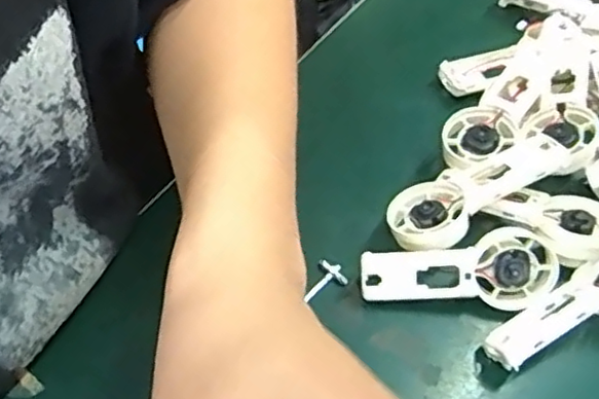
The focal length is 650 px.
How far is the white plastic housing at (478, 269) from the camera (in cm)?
32.0
